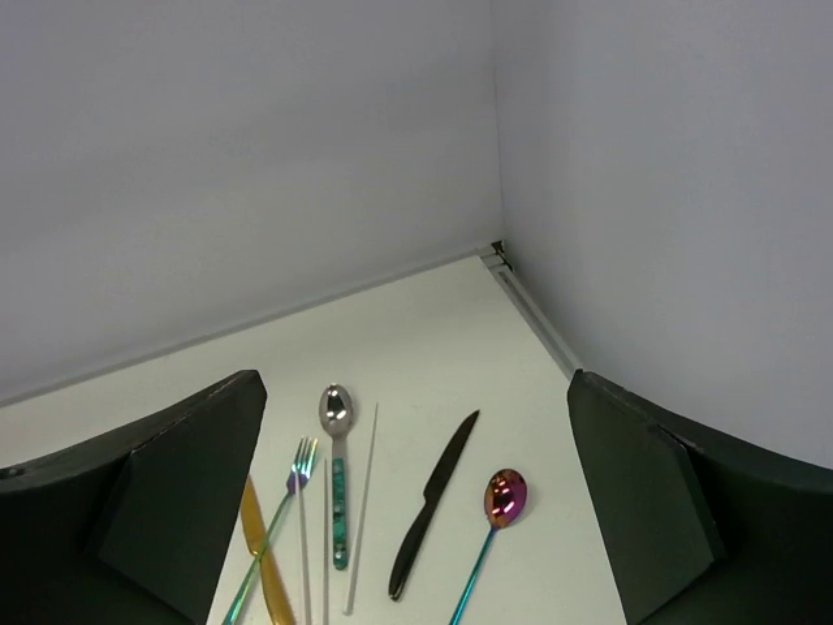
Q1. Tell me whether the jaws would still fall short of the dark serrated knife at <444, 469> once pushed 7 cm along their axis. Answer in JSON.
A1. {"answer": true}

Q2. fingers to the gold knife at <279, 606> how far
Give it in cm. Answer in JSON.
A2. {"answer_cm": 41.1}

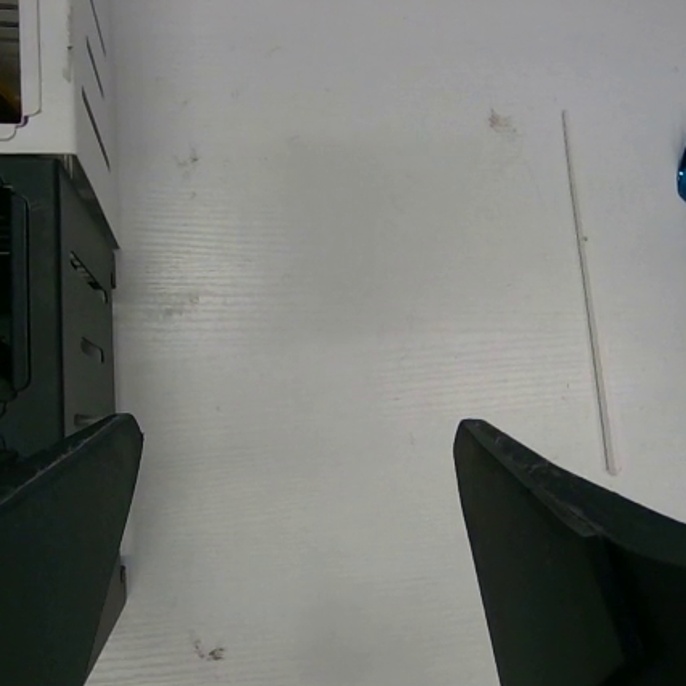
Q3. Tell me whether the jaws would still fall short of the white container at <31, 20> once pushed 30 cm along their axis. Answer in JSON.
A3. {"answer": false}

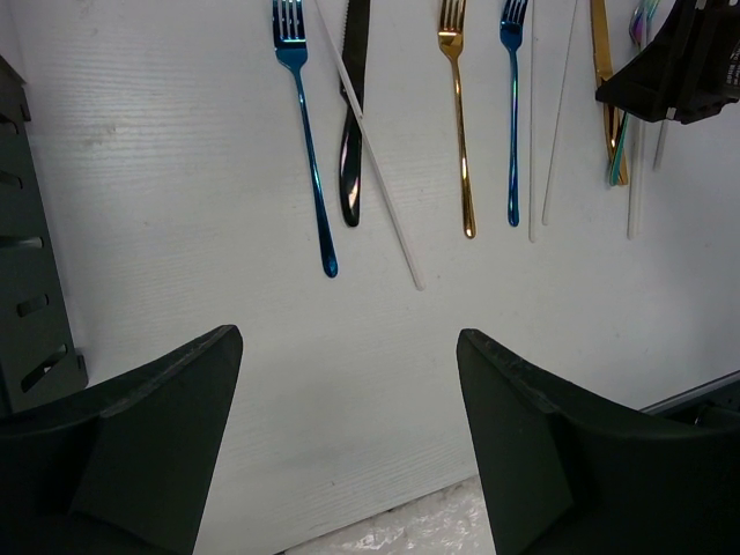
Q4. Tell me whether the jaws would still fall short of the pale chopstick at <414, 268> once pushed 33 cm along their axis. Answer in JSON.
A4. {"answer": false}

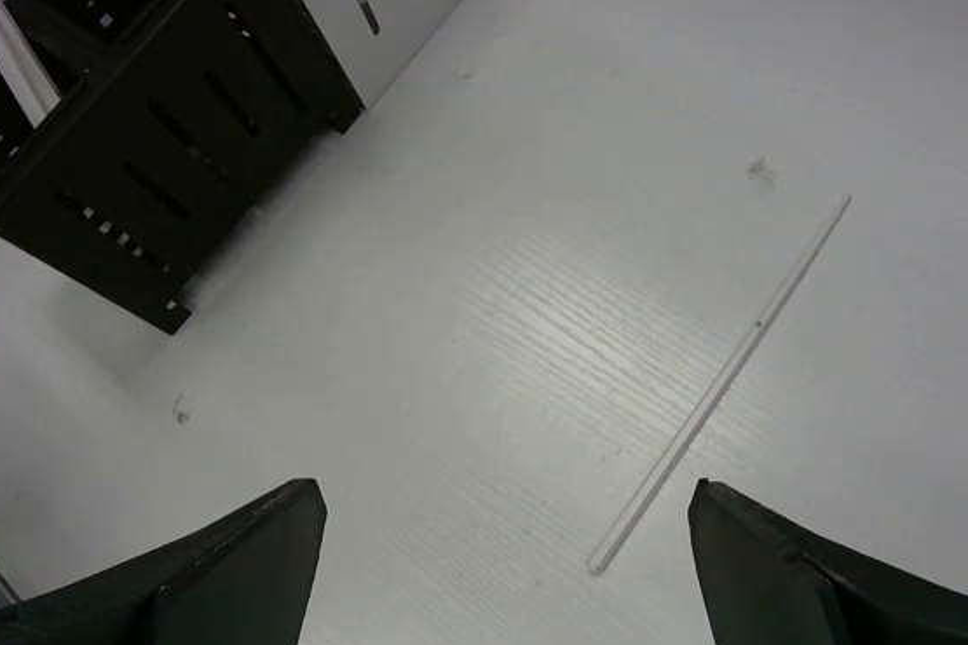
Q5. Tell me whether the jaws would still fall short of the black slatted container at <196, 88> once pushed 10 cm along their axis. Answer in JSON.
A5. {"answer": true}

